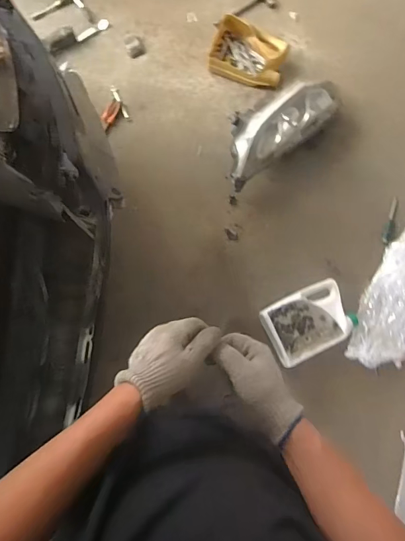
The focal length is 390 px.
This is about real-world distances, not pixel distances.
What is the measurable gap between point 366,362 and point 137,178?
3.590 ft

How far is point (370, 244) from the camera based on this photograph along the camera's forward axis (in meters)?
1.476

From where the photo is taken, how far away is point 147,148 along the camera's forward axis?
60.55 inches

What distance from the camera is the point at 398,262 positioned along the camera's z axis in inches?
54.66

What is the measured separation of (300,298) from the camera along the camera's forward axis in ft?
4.575

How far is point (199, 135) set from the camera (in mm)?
1506

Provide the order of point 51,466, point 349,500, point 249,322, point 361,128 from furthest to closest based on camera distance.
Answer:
point 361,128
point 249,322
point 349,500
point 51,466

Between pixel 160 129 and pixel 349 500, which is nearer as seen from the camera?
pixel 349 500

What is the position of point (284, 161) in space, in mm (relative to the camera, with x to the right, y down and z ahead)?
(304, -404, 1445)

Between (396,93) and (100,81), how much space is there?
1.257m

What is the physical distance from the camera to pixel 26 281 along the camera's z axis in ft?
2.430

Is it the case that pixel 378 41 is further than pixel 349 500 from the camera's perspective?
Yes

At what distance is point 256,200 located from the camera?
57.92 inches

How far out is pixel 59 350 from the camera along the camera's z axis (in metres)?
0.903

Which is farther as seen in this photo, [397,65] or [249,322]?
[397,65]

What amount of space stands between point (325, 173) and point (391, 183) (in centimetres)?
26.7

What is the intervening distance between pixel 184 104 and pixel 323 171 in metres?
0.629

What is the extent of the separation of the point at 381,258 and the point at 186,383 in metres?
1.204

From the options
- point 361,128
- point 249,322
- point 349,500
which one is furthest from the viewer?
point 361,128

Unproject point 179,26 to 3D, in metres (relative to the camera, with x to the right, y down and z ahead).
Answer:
(-0.097, -1.013, 1.611)

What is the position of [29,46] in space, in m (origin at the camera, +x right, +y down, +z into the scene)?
(-0.350, -0.454, 0.794)

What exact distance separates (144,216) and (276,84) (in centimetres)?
72.2

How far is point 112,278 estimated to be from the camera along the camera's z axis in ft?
4.745
